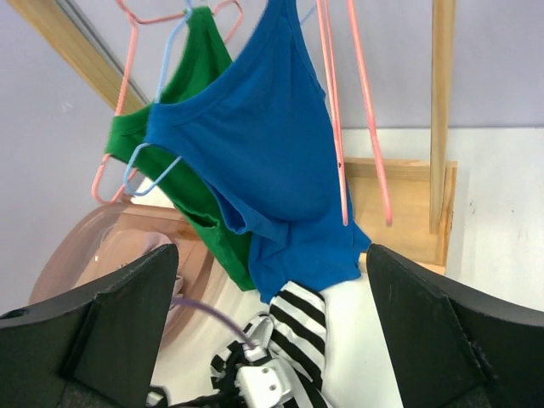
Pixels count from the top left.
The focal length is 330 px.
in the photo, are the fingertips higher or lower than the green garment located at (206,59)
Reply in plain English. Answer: The fingertips are lower in the photo.
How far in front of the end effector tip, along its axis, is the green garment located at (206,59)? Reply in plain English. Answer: Estimated 0.405 m.
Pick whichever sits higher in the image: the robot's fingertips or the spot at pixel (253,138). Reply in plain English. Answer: The spot at pixel (253,138) is higher in the image.
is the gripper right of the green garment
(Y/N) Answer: Y
